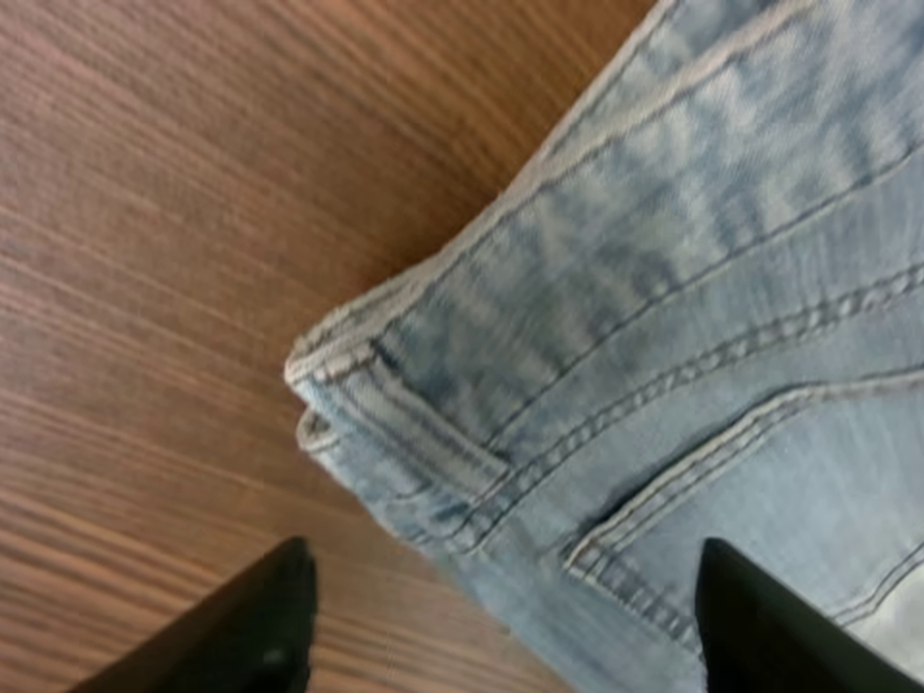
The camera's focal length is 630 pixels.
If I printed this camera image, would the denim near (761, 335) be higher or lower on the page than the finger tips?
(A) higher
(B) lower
A

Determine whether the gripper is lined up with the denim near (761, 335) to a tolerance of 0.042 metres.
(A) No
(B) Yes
A

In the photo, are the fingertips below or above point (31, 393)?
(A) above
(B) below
B

